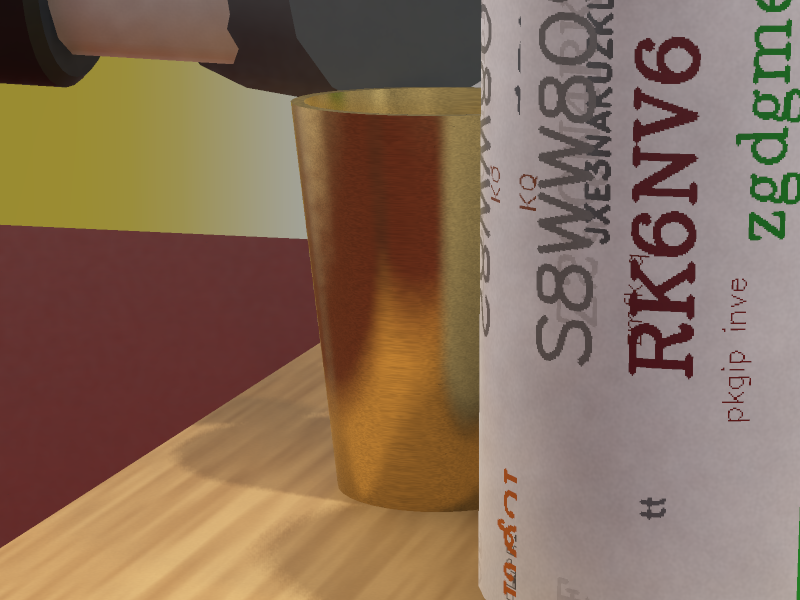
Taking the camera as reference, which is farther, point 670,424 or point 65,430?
point 65,430

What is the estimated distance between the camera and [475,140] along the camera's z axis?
45.7cm

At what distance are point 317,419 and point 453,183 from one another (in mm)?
126

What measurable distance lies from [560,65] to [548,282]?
39 millimetres

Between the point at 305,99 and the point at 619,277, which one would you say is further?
the point at 305,99

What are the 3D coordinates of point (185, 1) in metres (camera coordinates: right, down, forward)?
(-0.054, -0.076, 0.534)

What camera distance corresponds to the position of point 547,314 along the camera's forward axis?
1.231 ft

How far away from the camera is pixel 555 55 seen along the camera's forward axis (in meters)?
0.366

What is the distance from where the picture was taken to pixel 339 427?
491 mm

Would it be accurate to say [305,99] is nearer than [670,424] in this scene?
No

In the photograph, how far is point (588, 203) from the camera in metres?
0.366

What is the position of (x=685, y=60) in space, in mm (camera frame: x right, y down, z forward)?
(48, -40, 354)

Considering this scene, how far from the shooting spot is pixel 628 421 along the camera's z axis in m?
0.369

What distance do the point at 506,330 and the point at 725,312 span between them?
0.144 ft

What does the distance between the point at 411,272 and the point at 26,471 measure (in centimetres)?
289.9

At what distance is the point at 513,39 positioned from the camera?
0.374 meters

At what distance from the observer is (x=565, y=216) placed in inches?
14.54
